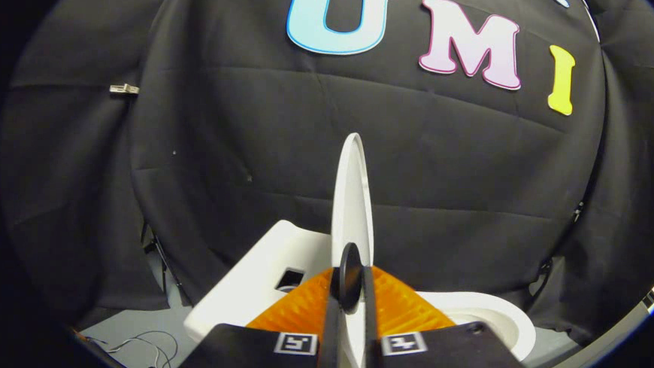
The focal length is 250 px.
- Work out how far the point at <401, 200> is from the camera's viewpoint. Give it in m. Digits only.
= 0.680
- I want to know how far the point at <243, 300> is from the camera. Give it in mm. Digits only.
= 253
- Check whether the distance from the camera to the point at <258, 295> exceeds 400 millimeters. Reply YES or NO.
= NO
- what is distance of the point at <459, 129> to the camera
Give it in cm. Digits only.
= 60.3
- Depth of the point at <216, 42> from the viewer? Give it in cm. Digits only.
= 57.9
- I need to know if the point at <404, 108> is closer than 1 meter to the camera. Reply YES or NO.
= YES
